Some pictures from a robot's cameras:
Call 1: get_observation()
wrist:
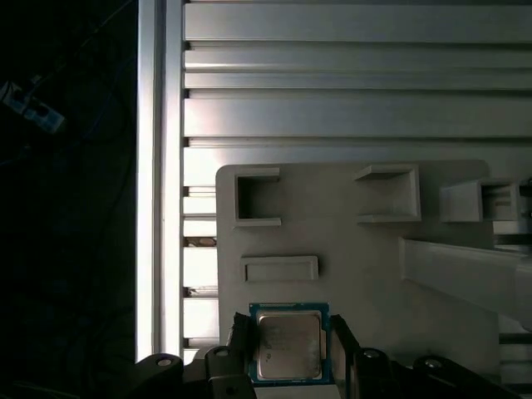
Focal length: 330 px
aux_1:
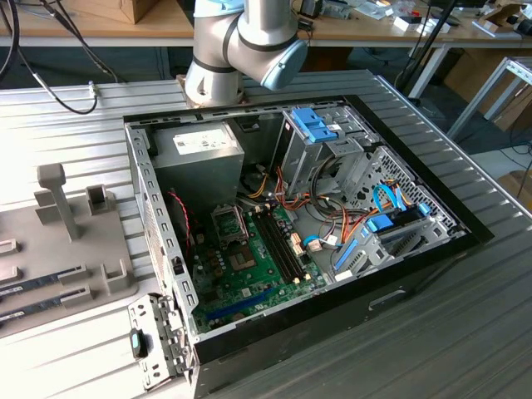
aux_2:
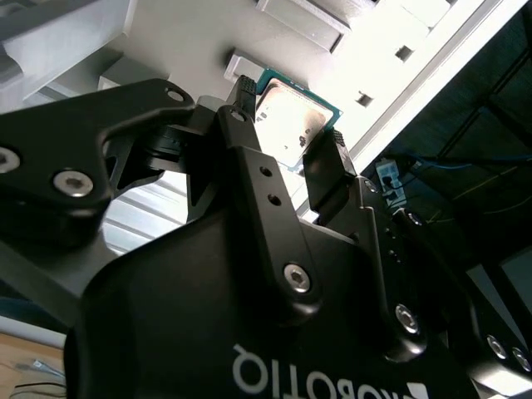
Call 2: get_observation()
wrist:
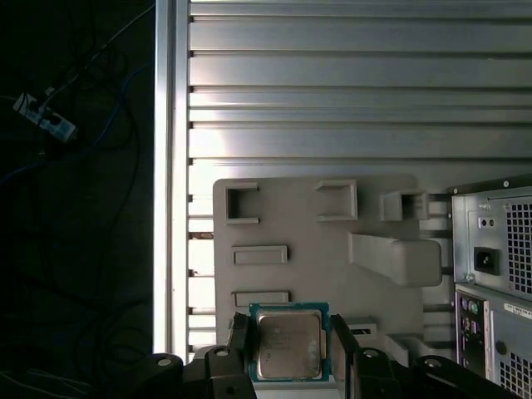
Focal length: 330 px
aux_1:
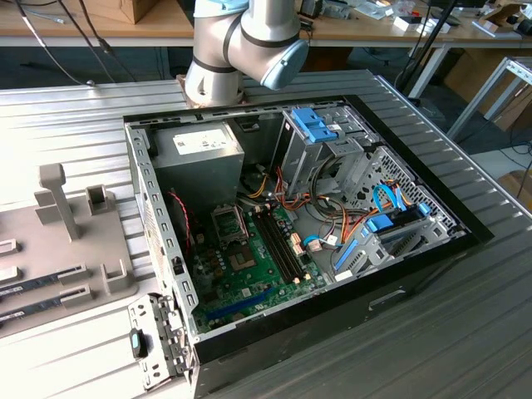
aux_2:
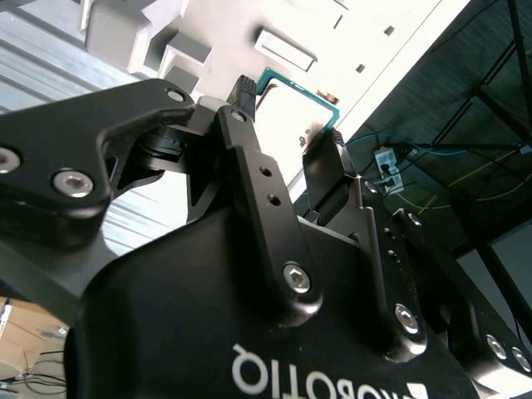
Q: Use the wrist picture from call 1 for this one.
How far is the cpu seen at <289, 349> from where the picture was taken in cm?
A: about 14.6 centimetres
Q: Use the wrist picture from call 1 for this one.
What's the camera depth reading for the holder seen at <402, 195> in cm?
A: about 23.2 centimetres
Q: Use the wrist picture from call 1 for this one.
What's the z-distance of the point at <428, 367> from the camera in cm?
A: about 10.4 centimetres
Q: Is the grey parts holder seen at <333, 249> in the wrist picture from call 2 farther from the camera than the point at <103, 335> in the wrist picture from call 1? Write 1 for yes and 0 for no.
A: 0
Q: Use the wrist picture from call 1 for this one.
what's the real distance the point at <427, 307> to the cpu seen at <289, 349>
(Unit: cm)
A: about 15.7 centimetres
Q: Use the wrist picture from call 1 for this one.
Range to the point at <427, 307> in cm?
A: about 25.2 centimetres
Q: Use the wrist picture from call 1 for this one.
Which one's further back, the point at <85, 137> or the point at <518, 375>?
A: the point at <85, 137>
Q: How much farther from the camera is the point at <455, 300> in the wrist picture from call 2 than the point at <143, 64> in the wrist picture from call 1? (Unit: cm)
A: 7.3 centimetres
